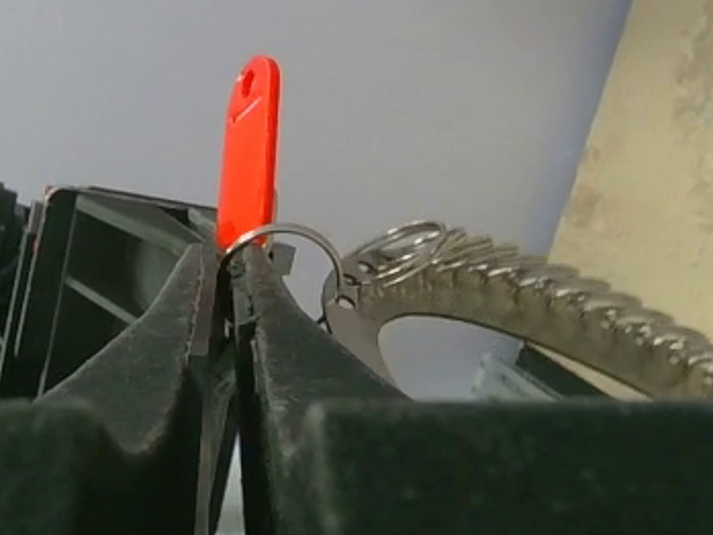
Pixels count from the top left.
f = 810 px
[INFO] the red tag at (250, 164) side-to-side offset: 0.004 m to the right.
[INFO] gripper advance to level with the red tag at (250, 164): 0.021 m.
